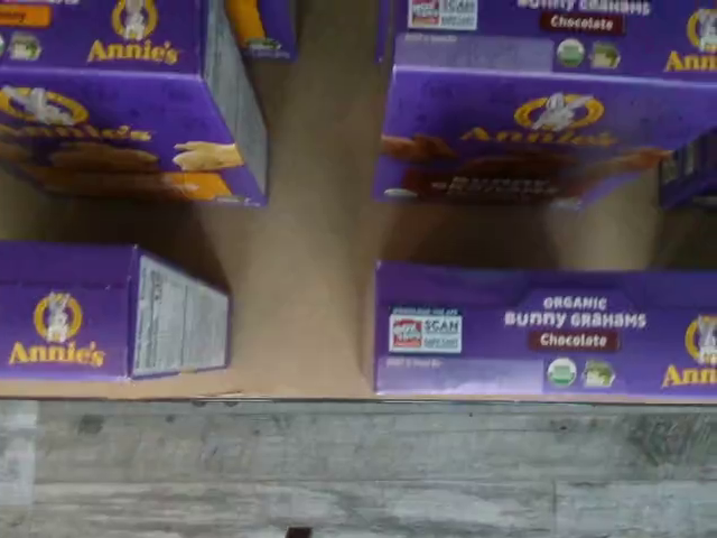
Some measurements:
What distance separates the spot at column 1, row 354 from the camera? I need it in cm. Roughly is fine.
Somewhere near 23cm.
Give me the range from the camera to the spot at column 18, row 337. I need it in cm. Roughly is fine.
23cm or so.
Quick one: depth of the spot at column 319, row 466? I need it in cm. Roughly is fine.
That's 49cm.
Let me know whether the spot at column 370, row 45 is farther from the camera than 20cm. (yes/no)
Yes.
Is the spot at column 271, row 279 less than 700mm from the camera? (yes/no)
Yes.
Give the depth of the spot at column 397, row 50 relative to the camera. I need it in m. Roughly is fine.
It's 0.24m away.
